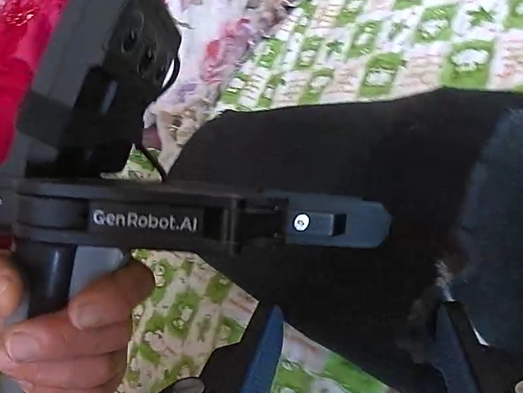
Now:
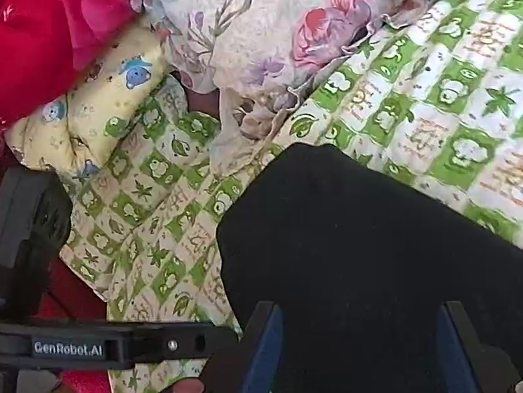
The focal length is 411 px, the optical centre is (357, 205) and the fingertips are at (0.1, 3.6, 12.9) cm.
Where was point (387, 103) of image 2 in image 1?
[269, 83]
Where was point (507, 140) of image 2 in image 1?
[340, 65]
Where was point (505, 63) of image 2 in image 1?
[336, 25]
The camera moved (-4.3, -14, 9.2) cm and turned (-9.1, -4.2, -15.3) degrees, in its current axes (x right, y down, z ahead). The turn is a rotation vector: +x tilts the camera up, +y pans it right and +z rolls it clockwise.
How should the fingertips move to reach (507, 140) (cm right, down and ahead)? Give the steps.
Same point in image 1: (340, 65)
Lens distortion: small
Without the rotation = (340, 65) rotated by (9.1, 4.2, 15.3) degrees = (419, -8)
Parallax in y = -8 − 140 = -148 px
Pixels from centre = -8 − 205 = -213 px
Depth = (focal length × move down − pixels from centre × move ahead) ÷ parallax = (411 × (-14) − (-213) × 9.2) ÷ (-148) = (-5754 − (-1959.6)) ÷ (-148) = -3794.4 ÷ (-148) = 25.6 cm
Right of the camera ≈ 9.9 cm
Down from the camera ≈ -4.3 cm
Offset = (right, down, depth) − fingertips = (9.9, -4.3, 25.6) − (0.1, 3.6, 12.9) = (9.8, -7.9, 12.7) cm
Between the fingers? no
